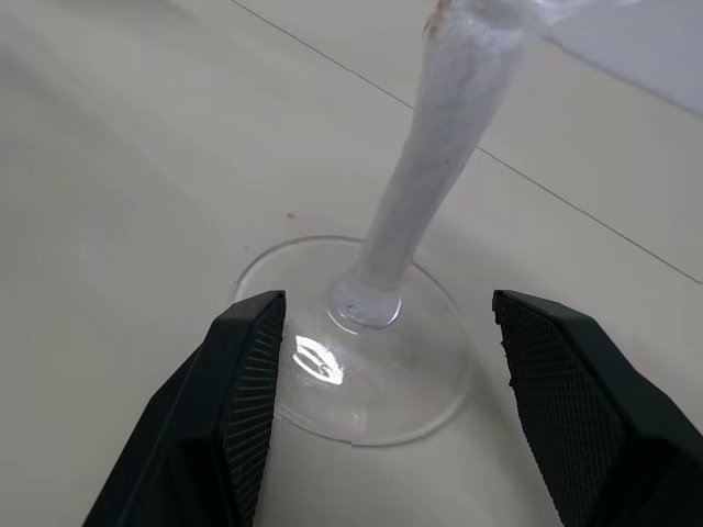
Estimate the distance from the camera to the point at x=443, y=474.
1: 289 millimeters 2: 101 millimeters 3: 204 millimeters 4: 143 millimeters
2: 101 millimeters
Can you tell how far the point at x=578, y=215 is from the camera?
1: 221 millimeters 2: 338 millimeters 3: 144 millimeters
1: 221 millimeters
Taking depth into account, what's the distance between the point at x=383, y=335 and the point at x=443, y=474?
1: 78 millimeters 2: 38 millimeters
2: 38 millimeters
Depth to the point at x=347, y=417, please.
1: 60 millimeters 2: 105 millimeters
2: 105 millimeters
the depth at the point at x=328, y=505?
1: 41 millimeters 2: 90 millimeters 3: 9 millimeters 4: 19 millimeters
2: 90 millimeters
Report the depth value at the point at x=383, y=335.
1: 67 millimeters 2: 20 millimeters 3: 37 millimeters 4: 122 millimeters
4: 122 millimeters
Please identify which of the point at x=444, y=171 and the point at x=352, y=352 is nearest the camera.
1: the point at x=352, y=352 2: the point at x=444, y=171
2: the point at x=444, y=171
